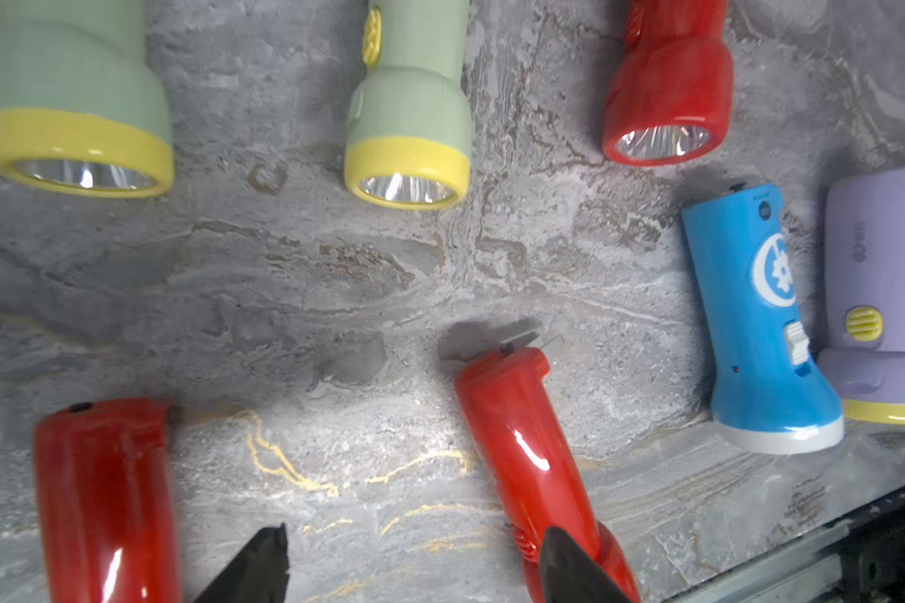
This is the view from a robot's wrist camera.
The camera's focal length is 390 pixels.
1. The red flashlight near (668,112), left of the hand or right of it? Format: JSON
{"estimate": "right"}
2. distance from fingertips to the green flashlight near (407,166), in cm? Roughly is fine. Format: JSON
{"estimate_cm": 10}
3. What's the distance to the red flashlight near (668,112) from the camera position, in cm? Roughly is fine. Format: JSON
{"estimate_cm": 15}
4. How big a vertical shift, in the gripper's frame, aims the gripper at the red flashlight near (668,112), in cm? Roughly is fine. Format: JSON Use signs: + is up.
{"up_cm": 9}
